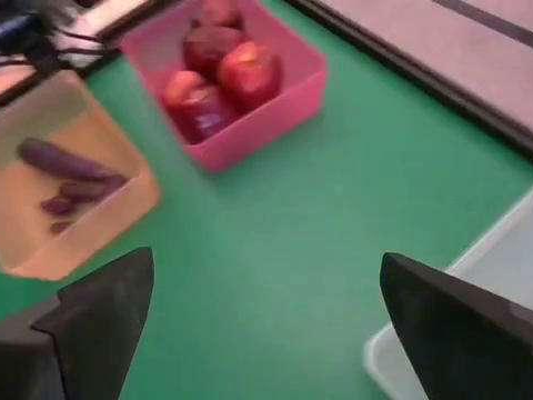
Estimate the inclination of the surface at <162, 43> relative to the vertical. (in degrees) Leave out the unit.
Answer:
3
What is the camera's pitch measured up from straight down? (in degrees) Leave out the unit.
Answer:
30
